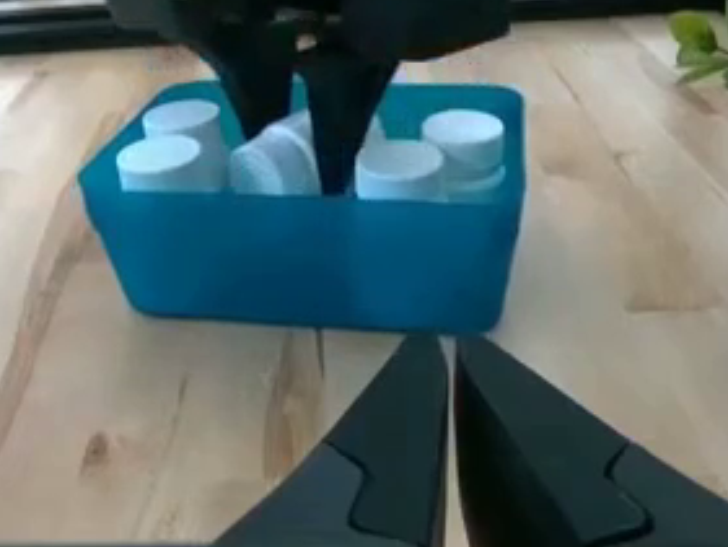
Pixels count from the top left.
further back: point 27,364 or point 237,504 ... point 27,364
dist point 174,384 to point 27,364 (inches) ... 2.3
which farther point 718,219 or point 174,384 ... point 718,219
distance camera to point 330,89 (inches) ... 12.7
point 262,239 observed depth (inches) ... 12.8
